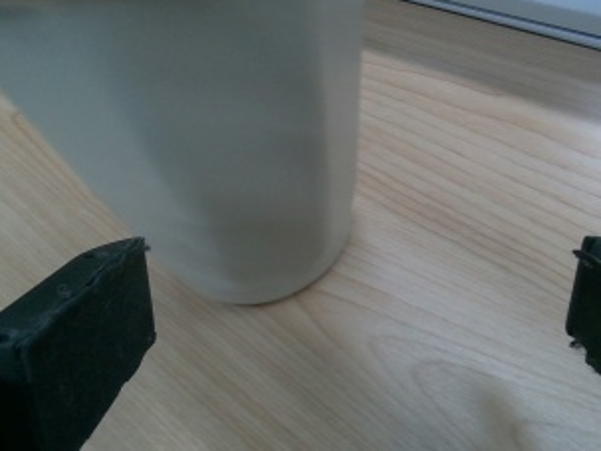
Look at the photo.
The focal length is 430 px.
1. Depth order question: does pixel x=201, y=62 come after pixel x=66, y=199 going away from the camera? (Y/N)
N
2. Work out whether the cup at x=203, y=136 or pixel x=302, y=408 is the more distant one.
Pixel x=302, y=408 is more distant.
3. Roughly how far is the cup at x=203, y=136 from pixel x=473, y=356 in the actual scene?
Close to 9.9 centimeters.
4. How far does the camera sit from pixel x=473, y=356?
I'd say 12.5 centimeters.
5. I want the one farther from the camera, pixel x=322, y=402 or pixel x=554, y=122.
I think pixel x=554, y=122.
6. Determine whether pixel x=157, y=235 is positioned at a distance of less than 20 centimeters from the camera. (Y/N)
Y
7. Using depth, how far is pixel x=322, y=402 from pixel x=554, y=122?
Close to 14.7 centimeters.
